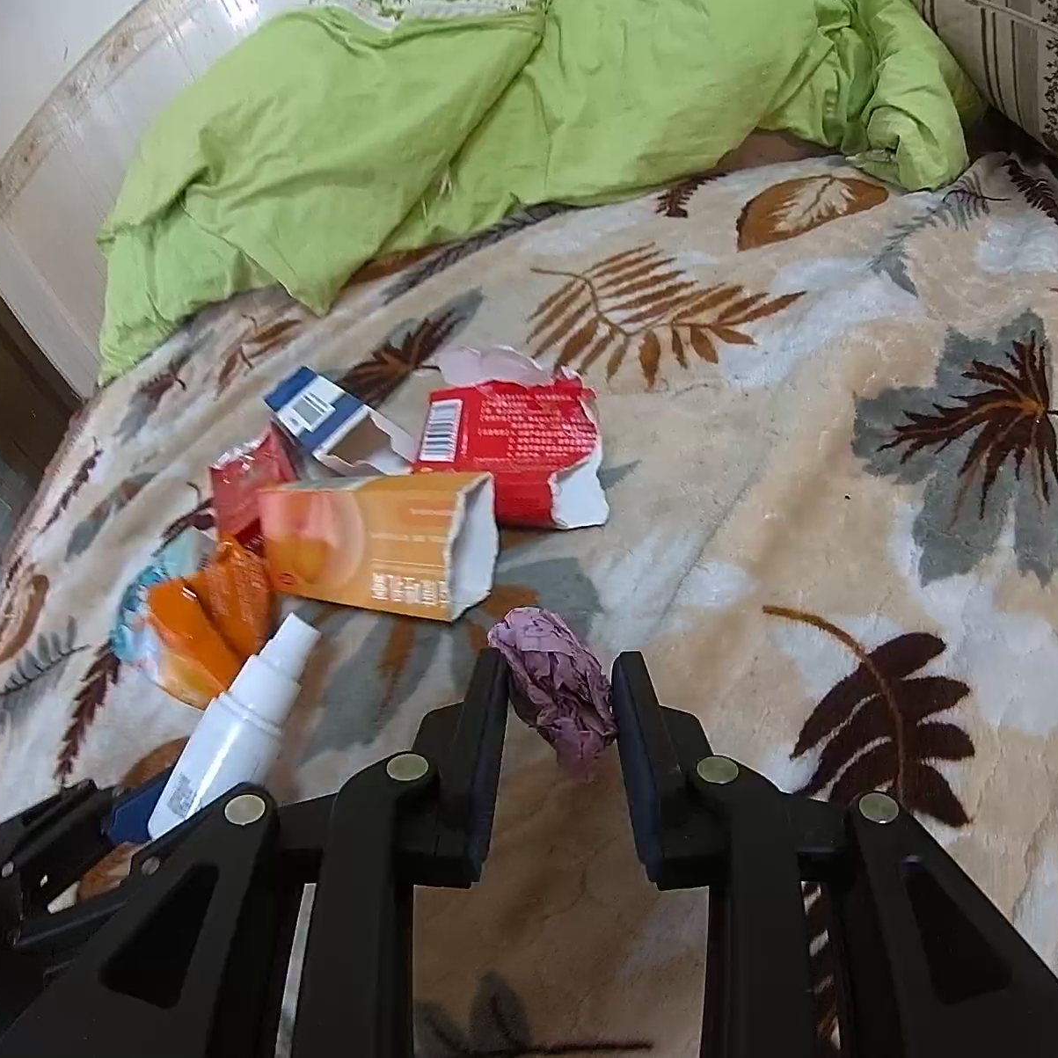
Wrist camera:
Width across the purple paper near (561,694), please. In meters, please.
Roughly 0.021m.

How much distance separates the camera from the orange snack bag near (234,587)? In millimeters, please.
Roughly 193mm.

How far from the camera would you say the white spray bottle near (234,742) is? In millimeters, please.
Roughly 135mm.

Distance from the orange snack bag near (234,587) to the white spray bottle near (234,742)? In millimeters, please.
Roughly 78mm.

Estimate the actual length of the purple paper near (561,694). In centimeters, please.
Roughly 3.7cm.

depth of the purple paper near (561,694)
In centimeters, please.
Roughly 11.1cm.

